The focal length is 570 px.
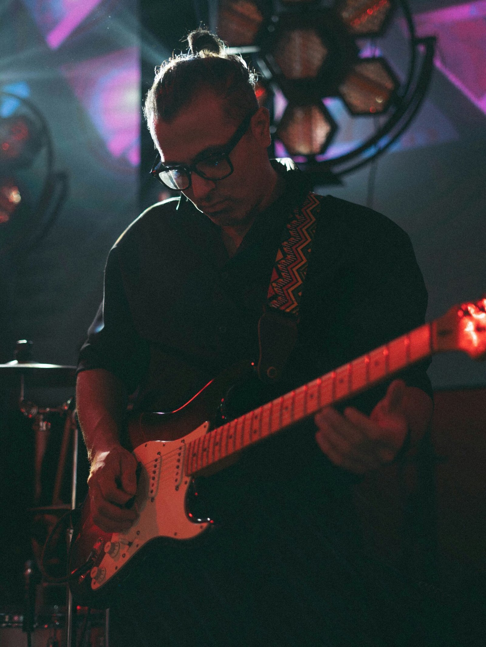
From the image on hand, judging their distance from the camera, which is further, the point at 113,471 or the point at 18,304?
the point at 18,304

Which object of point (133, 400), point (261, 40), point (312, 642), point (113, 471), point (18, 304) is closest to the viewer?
point (312, 642)

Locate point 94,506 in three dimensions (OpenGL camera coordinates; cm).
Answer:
(-33, -40, -125)

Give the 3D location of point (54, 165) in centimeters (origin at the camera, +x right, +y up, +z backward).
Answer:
(-125, 104, -375)

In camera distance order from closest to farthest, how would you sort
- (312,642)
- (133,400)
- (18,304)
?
(312,642) < (133,400) < (18,304)

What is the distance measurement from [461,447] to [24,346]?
1.66 metres

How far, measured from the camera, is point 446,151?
9.34ft

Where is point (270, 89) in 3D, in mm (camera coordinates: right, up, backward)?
(110, 947, -2295)

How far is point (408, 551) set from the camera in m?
1.94

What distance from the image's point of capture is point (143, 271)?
1551 millimetres

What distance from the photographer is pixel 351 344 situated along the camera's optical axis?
126cm

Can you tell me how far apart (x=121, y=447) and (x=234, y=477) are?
32cm

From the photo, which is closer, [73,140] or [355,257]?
[355,257]

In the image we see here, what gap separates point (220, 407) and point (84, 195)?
2928mm

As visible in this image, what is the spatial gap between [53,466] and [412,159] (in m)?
2.27

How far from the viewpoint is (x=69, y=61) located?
381cm

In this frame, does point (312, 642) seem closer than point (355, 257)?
Yes

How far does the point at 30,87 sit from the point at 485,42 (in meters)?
2.85

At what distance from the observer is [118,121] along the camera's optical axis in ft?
12.4

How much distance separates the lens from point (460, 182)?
9.18 ft

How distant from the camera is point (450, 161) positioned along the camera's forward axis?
2834 millimetres

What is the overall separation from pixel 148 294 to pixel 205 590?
737 millimetres

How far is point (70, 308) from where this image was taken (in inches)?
141
